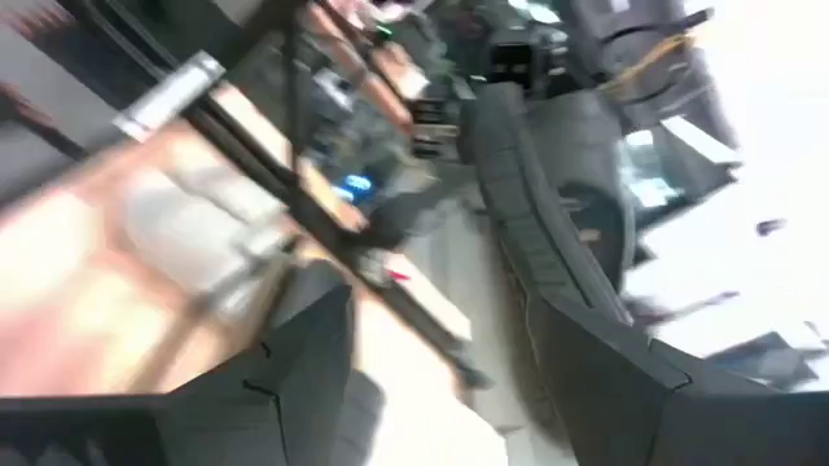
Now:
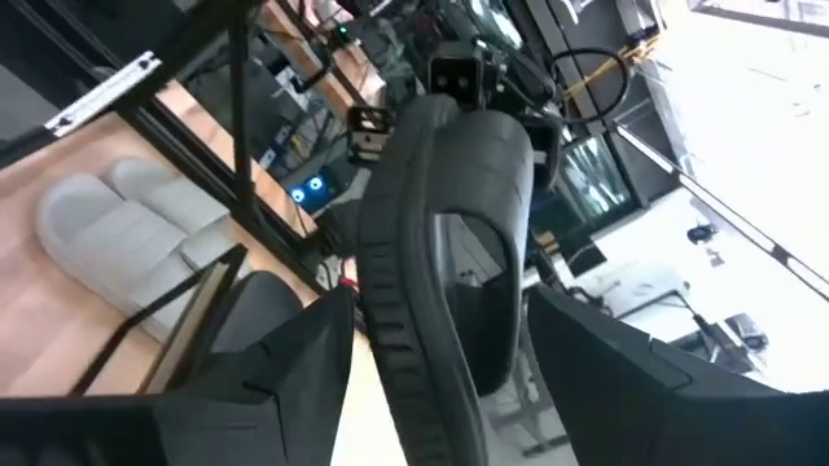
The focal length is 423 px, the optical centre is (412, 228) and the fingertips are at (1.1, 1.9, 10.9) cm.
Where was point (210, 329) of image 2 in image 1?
[279, 311]
